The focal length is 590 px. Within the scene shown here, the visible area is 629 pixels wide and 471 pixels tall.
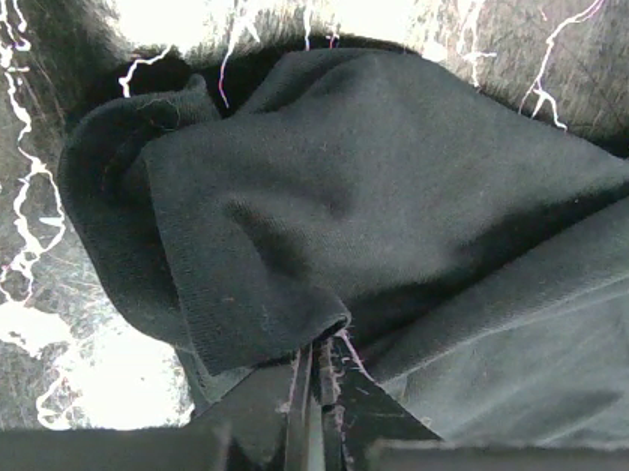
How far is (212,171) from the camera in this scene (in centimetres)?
14.0

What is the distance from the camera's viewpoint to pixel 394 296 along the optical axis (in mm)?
190

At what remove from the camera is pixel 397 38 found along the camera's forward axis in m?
0.166

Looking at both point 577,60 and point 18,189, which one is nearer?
point 18,189

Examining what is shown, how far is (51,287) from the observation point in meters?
0.161

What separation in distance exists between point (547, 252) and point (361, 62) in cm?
10.2

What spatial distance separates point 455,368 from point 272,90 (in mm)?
143

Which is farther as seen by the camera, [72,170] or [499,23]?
[499,23]

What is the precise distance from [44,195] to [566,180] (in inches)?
6.70

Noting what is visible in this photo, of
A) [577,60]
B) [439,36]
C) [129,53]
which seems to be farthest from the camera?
[577,60]

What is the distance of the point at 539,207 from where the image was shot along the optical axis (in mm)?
209

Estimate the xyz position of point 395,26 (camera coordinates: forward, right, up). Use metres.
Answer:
(0.164, 0.023, 0.058)

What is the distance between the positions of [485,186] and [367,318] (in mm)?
58

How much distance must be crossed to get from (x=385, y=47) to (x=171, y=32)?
5.9cm

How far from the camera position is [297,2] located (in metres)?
0.150

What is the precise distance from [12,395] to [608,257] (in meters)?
0.205

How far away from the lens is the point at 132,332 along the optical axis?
0.181 meters

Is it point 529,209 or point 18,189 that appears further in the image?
point 529,209

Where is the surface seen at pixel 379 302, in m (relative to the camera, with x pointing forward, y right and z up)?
(0.188, 0.021, -0.022)

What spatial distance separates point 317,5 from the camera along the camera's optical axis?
15.2cm

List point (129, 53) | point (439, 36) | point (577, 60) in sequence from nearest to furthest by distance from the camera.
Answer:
point (129, 53), point (439, 36), point (577, 60)

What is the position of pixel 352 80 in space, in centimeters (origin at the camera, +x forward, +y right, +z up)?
(15.4, 1.0, 4.0)

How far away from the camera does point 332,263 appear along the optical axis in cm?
16.8
